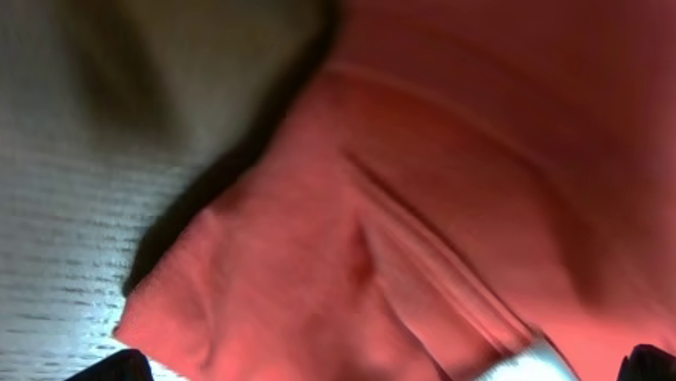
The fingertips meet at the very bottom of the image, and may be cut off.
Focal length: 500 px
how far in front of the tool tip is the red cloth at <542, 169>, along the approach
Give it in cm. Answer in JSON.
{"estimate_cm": 9.3}
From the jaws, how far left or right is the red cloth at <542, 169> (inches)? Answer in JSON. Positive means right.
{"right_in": 2.2}
